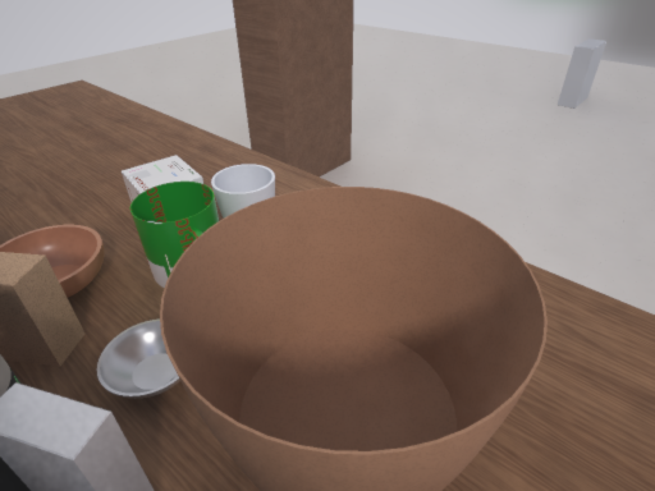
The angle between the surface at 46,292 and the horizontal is 90 degrees.
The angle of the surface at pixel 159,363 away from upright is 90 degrees.
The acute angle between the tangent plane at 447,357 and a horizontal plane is 77 degrees.
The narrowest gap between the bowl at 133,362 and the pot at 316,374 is 3.9 cm.
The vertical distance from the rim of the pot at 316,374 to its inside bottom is 13.9 cm.
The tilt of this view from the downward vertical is 53 degrees.
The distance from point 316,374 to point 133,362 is 16.3 cm.
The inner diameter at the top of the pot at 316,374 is 21.6 cm.
